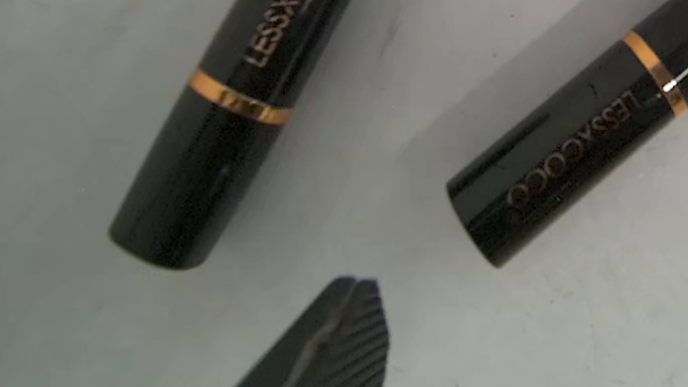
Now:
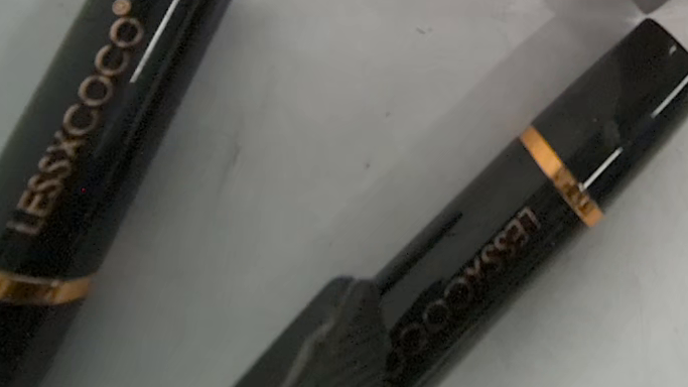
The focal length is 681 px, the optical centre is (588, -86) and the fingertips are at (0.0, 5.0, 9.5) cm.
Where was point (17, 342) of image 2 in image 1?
[241, 147]
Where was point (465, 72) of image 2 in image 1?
out of view
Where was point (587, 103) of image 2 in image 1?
[679, 16]
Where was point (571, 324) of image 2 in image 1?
[650, 200]
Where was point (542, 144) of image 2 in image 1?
[642, 43]
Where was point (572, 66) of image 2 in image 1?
out of view
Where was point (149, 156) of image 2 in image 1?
[335, 24]
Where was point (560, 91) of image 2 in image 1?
[656, 6]
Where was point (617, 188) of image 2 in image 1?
out of view
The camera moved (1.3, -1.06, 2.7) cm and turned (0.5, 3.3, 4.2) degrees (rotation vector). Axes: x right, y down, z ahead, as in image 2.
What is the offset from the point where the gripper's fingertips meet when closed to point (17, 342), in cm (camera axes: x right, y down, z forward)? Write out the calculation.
In image 1: (241, 147)
Lens distortion: small
With the camera's turn undone = (241, 147) rotated by (-0.5, -3.3, -4.2) degrees = (208, 188)
Disparity in x = 208 − 17 = 191 px
Pixels from centre = 208 − 588 = -380 px
Depth = (focal length × move right − pixels from centre × move ahead) / disparity = (681 × 1.3 − (-380) × 2.7) / 191 = (885.3 − (-1026)) / 191 = 1911.3 / 191 = 10.0 cm
Right of the camera ≈ -8.4 cm
Down from the camera ≈ 5.8 cm
From the fingertips = (right, down, depth) − fingertips = (-8.4, 5.8, 10.0) − (0.0, 5.0, 9.5) = (-8.4, 0.8, 0.5) cm
Between the fingers? no
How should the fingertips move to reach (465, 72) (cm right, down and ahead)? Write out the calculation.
In image 1: out of view, so can't triangulate
Depth ≈ 13.2 cm
Right of the camera ≈ -2.4 cm
Down from the camera ≈ 2.9 cm
From the fingertips = (right, down, depth) − fingertips = (-2.4, 2.9, 13.2) − (0.0, 5.0, 9.5) = (-2.4, -2.1, 3.7) cm
Between the fingers? no
